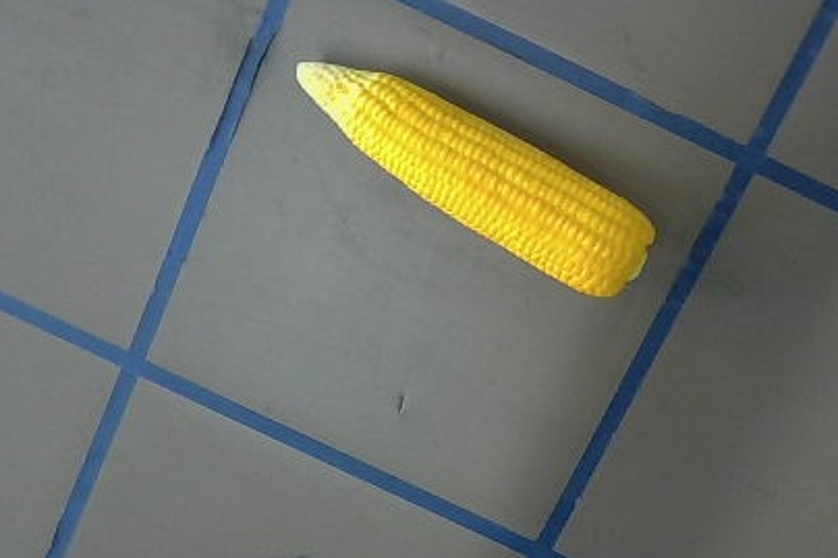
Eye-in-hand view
will need to grip the corn at column 503, row 187, how wide is it
Give it in cm. 4 centimetres.
Range to the corn at column 503, row 187? Give it in cm. 43 centimetres.
How much does the corn at column 503, row 187 measure along its longest side? Give it in cm. 18 centimetres.
